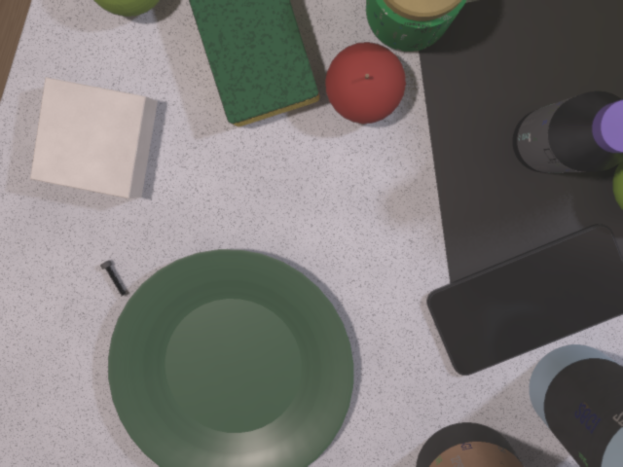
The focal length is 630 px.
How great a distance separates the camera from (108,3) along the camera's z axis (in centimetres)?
47.7

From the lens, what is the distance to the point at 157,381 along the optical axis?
1.775 feet

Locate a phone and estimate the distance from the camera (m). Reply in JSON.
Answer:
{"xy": [530, 300], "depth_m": 0.517}

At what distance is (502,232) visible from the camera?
52.1cm

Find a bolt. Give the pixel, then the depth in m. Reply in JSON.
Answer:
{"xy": [113, 276], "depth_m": 0.535}

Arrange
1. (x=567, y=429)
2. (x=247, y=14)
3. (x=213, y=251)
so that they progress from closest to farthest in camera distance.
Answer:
(x=567, y=429) < (x=247, y=14) < (x=213, y=251)

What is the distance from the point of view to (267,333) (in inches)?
21.08

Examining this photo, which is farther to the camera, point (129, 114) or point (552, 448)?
point (552, 448)

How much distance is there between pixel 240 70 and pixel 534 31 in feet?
0.779

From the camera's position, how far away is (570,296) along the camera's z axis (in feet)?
1.690

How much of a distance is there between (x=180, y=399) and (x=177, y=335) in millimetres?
57

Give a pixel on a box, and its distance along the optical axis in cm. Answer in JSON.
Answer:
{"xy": [93, 138], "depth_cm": 49.9}

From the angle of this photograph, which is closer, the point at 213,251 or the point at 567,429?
the point at 567,429

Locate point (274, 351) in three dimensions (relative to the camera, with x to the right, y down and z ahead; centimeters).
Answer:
(-3.1, 10.1, 53.6)

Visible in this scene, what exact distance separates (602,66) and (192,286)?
0.379 meters

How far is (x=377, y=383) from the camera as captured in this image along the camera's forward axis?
21.21 inches

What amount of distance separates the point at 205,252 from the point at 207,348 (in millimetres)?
86

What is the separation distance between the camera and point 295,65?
482 mm

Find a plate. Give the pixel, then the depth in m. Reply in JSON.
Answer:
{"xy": [230, 364], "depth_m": 0.539}

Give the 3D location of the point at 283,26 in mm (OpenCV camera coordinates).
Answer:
(-21, -158, 480)

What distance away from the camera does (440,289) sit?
0.521 metres
